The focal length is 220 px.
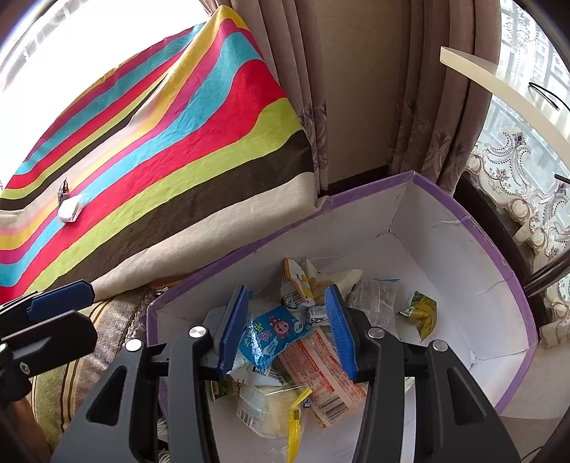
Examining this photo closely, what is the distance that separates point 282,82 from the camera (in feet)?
1.376

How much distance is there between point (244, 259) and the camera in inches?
7.49

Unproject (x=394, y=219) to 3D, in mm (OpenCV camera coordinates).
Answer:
(144, -24, 266)

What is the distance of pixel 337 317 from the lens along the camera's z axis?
0.301ft

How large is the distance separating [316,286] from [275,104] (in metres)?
0.189

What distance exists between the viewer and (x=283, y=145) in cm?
19.2

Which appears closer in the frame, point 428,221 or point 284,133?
point 284,133

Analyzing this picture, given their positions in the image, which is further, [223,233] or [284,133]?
[284,133]

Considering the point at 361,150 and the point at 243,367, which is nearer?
the point at 243,367

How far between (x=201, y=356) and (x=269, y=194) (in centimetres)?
13.0

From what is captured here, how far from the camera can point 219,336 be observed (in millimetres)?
73

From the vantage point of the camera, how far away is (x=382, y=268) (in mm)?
265

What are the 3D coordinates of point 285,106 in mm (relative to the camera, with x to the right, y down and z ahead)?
(0, -128, 187)

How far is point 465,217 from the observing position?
161 millimetres

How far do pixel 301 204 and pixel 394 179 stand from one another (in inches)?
4.31

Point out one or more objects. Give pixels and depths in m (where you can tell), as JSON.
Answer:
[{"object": "striped cloth", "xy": [171, 142], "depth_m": 0.249}, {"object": "purple box", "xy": [513, 270]}, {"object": "barcode", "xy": [332, 407], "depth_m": 0.157}, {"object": "yellow clip", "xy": [294, 430]}]

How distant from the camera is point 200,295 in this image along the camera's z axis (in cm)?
19.1

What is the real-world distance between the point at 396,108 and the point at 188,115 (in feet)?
2.338
